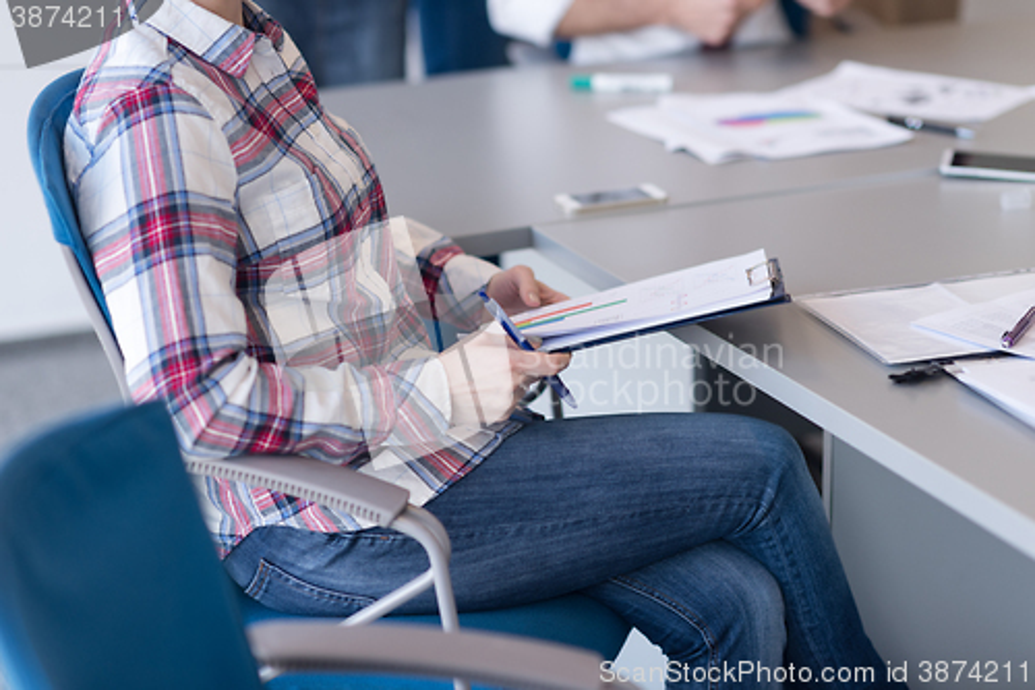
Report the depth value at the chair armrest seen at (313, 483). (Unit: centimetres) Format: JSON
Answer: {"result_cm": 132.4}
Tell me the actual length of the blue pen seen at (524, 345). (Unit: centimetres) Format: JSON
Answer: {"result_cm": 14.9}
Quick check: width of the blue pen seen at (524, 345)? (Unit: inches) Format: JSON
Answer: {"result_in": 0.4}
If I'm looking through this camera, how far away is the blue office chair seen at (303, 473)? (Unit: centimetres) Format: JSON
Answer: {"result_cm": 133.9}
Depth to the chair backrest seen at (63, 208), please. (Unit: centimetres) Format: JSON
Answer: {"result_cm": 132.9}
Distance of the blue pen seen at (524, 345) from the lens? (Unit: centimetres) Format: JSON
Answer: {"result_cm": 143.3}
